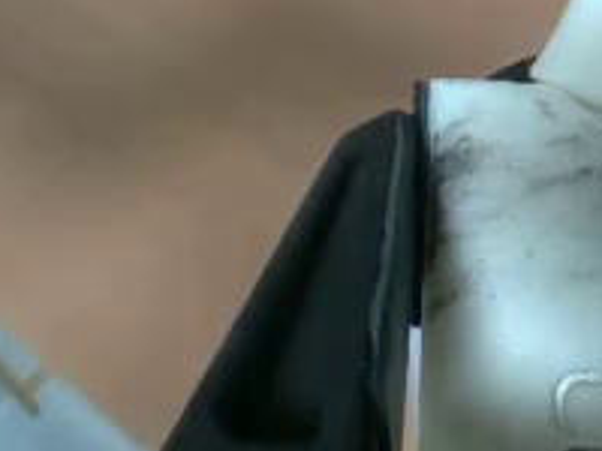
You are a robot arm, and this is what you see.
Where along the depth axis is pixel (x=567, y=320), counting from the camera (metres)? 0.112 metres from the camera.
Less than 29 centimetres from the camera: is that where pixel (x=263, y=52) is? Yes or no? no
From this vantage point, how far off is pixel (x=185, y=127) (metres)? Close to 0.644 metres.
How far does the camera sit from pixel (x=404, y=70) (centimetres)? I'd say 63.5 centimetres.
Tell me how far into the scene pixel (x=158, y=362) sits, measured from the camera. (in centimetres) Maybe 53.7 centimetres.
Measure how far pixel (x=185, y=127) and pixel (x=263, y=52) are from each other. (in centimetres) I get 7.7 centimetres.
